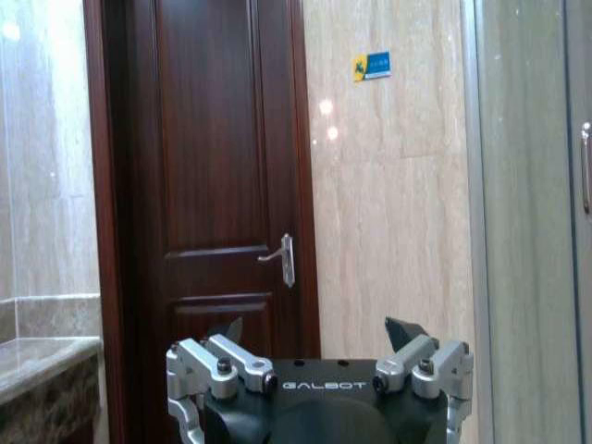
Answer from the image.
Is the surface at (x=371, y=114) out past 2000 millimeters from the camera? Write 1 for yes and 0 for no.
0
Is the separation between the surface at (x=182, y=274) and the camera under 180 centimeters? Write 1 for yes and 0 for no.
1
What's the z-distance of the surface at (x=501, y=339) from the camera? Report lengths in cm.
90.4 centimeters
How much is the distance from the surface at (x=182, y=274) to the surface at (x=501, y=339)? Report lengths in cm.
115.7 centimeters
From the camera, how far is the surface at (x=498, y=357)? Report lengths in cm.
92.1 centimeters
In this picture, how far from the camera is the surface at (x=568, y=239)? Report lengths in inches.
23.9 inches
